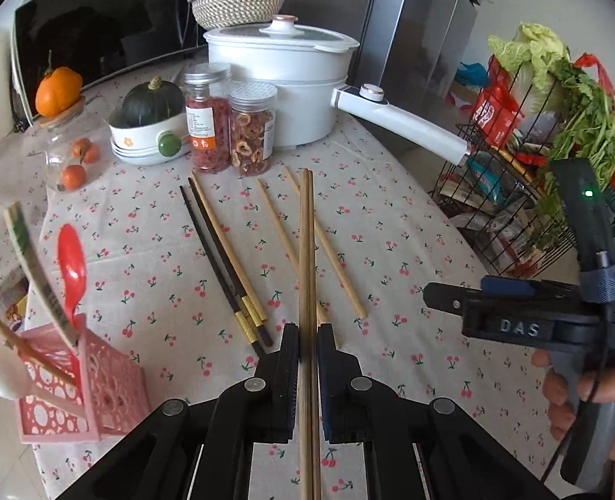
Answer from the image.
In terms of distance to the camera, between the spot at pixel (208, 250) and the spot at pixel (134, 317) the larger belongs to the spot at pixel (208, 250).
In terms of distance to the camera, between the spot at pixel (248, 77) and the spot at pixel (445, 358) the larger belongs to the spot at pixel (248, 77).
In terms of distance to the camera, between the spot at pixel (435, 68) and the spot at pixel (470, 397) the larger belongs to the spot at pixel (435, 68).
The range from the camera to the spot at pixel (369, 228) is 33.1 cm.
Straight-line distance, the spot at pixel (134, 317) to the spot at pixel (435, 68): 109.0 cm.
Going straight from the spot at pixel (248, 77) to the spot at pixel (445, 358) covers 40.4 cm.
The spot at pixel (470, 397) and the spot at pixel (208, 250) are 31.6 cm apart.
